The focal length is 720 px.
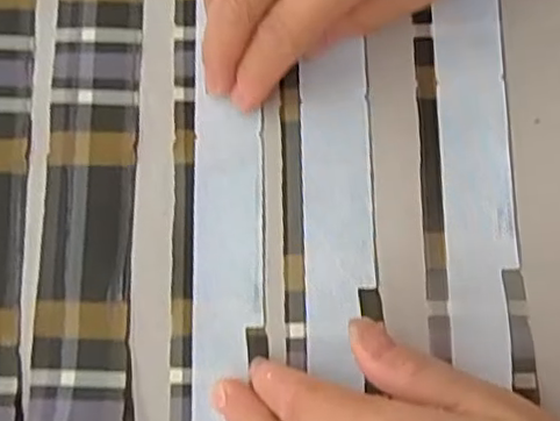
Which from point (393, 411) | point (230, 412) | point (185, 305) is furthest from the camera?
point (185, 305)

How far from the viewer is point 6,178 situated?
0.979 feet

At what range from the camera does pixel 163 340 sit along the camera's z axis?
0.276 m

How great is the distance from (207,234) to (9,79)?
103 mm

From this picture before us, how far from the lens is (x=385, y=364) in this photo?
0.230 metres

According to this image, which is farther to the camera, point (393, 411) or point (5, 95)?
point (5, 95)

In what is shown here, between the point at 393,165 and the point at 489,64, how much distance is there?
5.5 centimetres

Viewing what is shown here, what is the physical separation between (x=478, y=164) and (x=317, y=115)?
0.065 m

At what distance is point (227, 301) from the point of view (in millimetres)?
277

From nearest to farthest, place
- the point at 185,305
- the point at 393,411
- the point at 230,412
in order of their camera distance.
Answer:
1. the point at 393,411
2. the point at 230,412
3. the point at 185,305

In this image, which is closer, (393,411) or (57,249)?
(393,411)

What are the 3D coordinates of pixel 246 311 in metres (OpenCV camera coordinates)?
(-0.012, 0.038, 0.275)

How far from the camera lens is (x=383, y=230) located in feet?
0.888

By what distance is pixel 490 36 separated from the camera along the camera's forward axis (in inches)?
11.02

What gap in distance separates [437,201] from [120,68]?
0.453 ft

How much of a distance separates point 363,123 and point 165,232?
0.087m

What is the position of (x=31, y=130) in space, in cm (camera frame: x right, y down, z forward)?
(-9.7, -3.1, 30.2)

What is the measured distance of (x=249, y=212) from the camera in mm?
285

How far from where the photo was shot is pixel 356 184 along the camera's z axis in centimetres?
27.9

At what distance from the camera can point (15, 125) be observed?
30.3cm

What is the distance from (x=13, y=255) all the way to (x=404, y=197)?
0.152 metres

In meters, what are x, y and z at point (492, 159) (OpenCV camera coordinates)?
(0.082, -0.019, 0.272)
